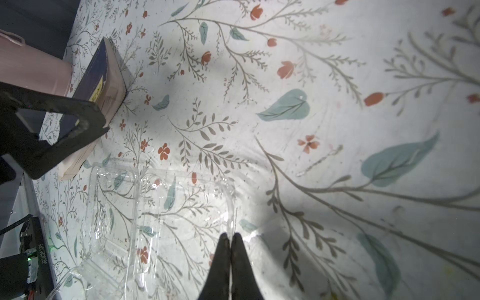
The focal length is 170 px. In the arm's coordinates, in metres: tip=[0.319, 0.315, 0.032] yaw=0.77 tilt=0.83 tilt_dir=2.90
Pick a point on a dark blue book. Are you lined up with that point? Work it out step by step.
Dark blue book: pixel (103, 77)
Spot straight below the gripper: (249, 234)
Gap right in the picture ≈ -0.194 m
Gap up in the picture ≈ 0.158 m
Picture right, in the arm's axes = (cos(yaw), sin(yaw)) = (cos(0.77), sin(0.77)) = (0.718, 0.696)
Picture up, in the arm's axes = (-sin(yaw), cos(yaw)) = (-0.696, 0.718)
Move = gap right · picture right + gap up · picture up = -0.194 · (0.718, 0.696) + 0.158 · (-0.696, 0.718) = (-0.249, -0.022) m
Target = tip + move = (0.319, 0.315) + (-0.249, -0.022) = (0.070, 0.293) m
Distance to move = √((-0.249)² + (-0.022)²) = 0.250 m
Lined up (within 0.02 m)? 0.250 ≥ 0.02, so no
